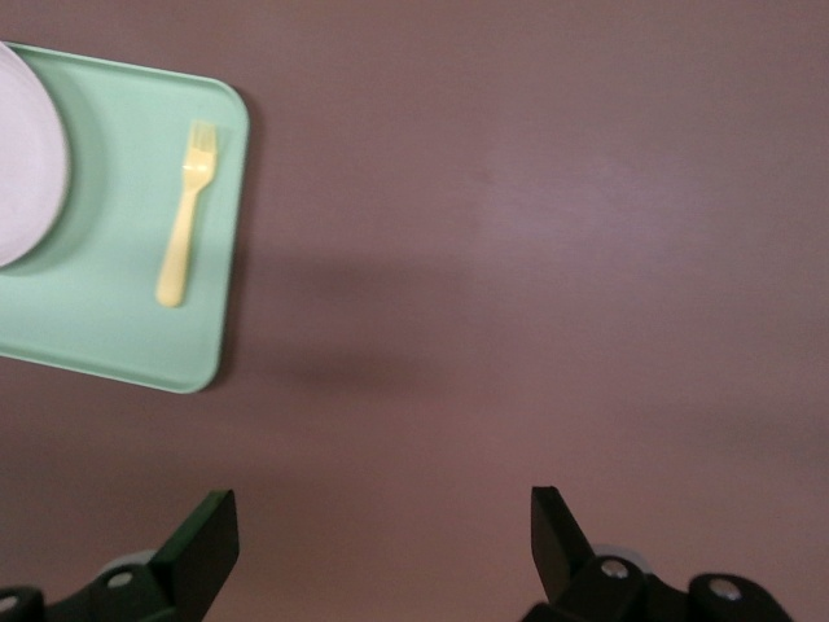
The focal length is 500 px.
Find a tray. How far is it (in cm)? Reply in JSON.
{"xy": [79, 307], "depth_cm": 44.3}
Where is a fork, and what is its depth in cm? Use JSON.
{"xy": [200, 158], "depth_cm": 40.8}
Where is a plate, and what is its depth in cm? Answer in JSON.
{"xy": [33, 139], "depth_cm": 42.0}
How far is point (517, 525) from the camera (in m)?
0.439
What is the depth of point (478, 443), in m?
0.430
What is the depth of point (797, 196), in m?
0.376
